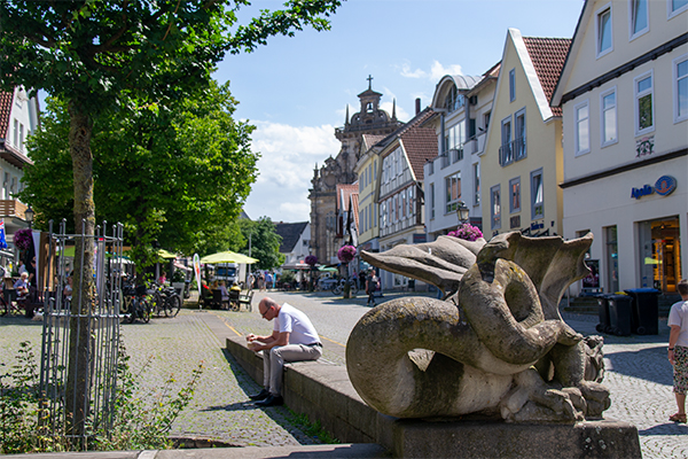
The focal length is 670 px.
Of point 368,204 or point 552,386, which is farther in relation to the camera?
point 368,204

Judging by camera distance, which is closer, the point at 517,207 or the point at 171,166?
the point at 171,166

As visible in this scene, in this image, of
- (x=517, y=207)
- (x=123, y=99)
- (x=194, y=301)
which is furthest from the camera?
(x=194, y=301)

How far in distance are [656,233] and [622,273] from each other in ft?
5.50

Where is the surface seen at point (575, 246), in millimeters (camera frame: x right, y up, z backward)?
(1516, -109, -4363)

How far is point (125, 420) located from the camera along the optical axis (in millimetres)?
5074

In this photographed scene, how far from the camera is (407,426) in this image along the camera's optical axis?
11.8 ft

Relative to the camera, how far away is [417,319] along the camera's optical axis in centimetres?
349

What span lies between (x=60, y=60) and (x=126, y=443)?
10.2 ft

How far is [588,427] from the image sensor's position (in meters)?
3.70

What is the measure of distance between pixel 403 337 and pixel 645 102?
19.0 m

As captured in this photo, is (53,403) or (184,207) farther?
(184,207)

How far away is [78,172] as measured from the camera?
5445 millimetres

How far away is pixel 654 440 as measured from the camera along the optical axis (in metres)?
5.97

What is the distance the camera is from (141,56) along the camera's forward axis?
572 centimetres

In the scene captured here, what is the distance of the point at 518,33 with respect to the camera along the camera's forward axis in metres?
29.0

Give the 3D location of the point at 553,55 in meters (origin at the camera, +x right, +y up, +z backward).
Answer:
(9.12, 7.57, -28.98)

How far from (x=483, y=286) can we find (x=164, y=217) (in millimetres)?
20100

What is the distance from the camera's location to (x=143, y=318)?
19.8m

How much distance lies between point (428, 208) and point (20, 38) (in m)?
35.9

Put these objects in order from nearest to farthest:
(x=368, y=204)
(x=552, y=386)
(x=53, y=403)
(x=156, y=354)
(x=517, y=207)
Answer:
1. (x=552, y=386)
2. (x=53, y=403)
3. (x=156, y=354)
4. (x=517, y=207)
5. (x=368, y=204)

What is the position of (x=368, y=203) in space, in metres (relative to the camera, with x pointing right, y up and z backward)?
(2.23, 2.33, -60.16)

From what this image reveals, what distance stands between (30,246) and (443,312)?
24688 millimetres
